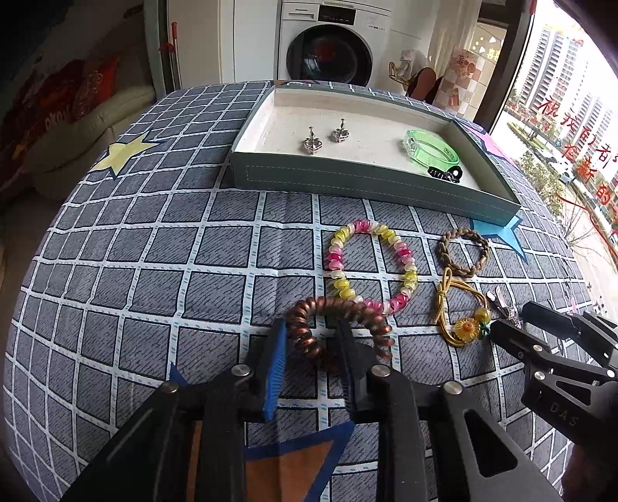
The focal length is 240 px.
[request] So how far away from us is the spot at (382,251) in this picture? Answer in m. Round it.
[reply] The camera is 0.17 m from the spot at (382,251).
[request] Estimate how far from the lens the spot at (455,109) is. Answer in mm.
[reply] About 798 mm.
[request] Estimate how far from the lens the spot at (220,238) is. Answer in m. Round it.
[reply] Roughly 0.16 m.
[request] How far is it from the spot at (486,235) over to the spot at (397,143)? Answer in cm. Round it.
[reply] About 16 cm.
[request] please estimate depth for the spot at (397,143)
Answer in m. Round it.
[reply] Roughly 0.26 m.
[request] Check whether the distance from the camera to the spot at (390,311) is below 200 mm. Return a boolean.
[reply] true
